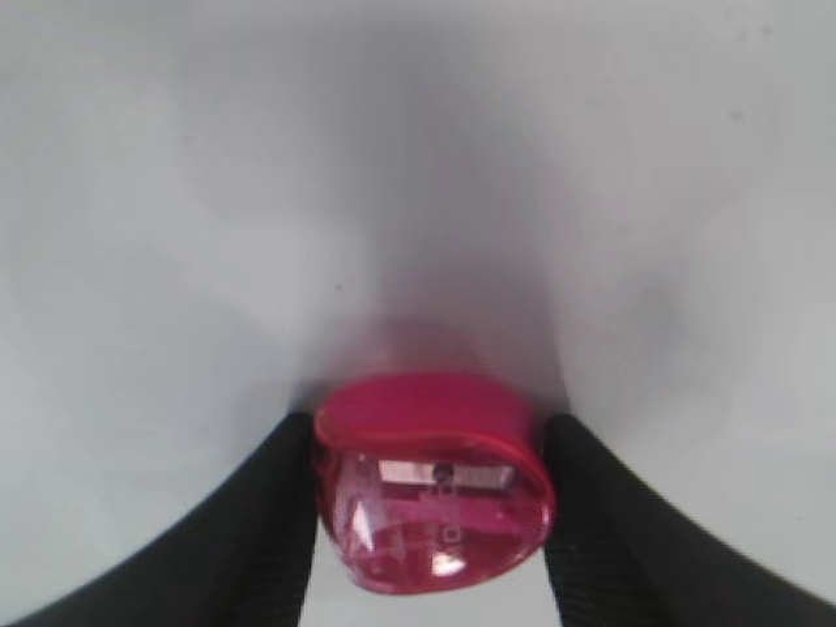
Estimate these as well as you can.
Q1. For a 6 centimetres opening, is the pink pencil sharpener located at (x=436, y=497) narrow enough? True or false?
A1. true

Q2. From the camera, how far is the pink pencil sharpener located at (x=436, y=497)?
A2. Roughly 103 millimetres from the viewpoint.

